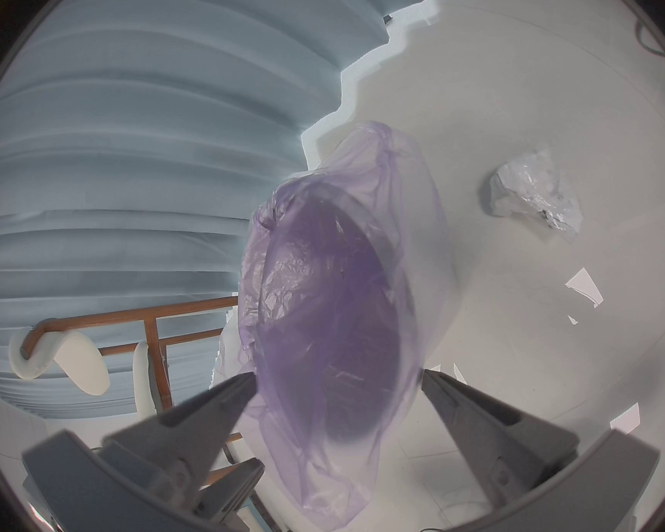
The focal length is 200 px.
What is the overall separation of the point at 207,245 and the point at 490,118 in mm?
783

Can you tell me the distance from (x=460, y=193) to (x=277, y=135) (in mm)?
410

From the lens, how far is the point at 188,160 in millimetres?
385

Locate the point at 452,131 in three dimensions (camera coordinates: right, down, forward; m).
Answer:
(0.191, -0.222, 0.254)

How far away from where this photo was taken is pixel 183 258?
0.56 meters

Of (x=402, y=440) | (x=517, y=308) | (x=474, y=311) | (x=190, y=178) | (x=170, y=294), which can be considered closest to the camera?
(x=517, y=308)

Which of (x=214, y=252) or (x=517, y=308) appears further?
(x=214, y=252)

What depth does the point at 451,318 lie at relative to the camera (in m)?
0.27

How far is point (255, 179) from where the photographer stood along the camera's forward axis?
522 mm

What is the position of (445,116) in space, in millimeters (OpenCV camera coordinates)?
(186, -255, 258)

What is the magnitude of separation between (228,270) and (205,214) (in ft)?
0.85

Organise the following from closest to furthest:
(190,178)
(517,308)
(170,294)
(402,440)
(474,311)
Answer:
(517,308) → (474,311) → (402,440) → (190,178) → (170,294)

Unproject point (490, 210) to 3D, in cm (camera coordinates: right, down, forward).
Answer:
(22.1, -8.1, 22.7)

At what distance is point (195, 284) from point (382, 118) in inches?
30.39

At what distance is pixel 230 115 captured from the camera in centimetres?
33.9

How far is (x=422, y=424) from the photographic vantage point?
27.9 centimetres

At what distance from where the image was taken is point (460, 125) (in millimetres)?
244

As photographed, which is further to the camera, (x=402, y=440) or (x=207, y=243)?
(x=207, y=243)

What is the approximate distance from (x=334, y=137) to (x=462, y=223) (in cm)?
36.6

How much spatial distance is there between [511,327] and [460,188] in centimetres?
21.5

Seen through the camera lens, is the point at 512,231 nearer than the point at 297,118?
Yes

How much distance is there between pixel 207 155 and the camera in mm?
416

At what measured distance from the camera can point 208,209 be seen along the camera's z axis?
0.48 metres
